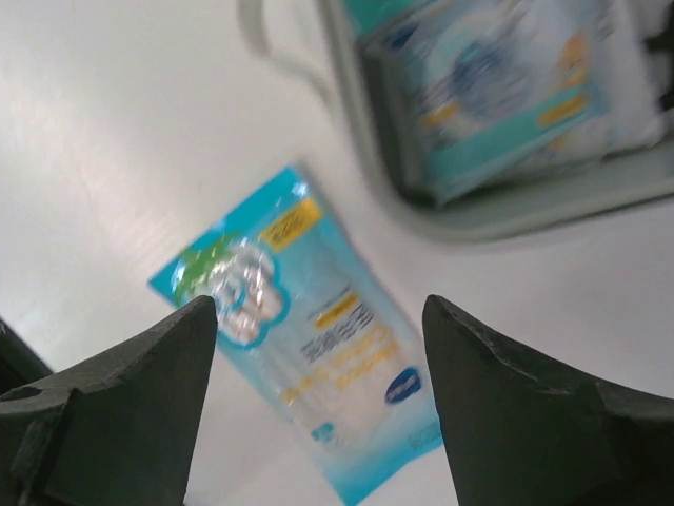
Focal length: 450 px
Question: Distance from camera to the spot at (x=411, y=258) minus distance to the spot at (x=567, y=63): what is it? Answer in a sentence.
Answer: Relative to the camera, the spot at (x=411, y=258) is deeper than the spot at (x=567, y=63) by 0.076 meters.

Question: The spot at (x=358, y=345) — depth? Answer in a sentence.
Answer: The camera depth at the spot at (x=358, y=345) is 0.238 meters.

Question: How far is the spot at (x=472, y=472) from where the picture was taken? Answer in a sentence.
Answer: The camera depth at the spot at (x=472, y=472) is 0.104 meters.

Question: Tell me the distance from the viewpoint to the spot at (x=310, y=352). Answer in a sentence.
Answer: From the lens, the spot at (x=310, y=352) is about 0.236 meters away.

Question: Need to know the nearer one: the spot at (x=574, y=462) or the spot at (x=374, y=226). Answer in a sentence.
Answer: Between the spot at (x=574, y=462) and the spot at (x=374, y=226), the one that comes first in depth is the spot at (x=574, y=462).

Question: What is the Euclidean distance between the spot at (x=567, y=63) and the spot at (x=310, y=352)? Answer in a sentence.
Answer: The straight-line distance between the spot at (x=567, y=63) and the spot at (x=310, y=352) is 0.170 meters.

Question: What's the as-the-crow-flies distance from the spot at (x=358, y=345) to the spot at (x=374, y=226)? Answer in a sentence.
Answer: Taking depth into account, the spot at (x=358, y=345) and the spot at (x=374, y=226) are 0.063 meters apart.

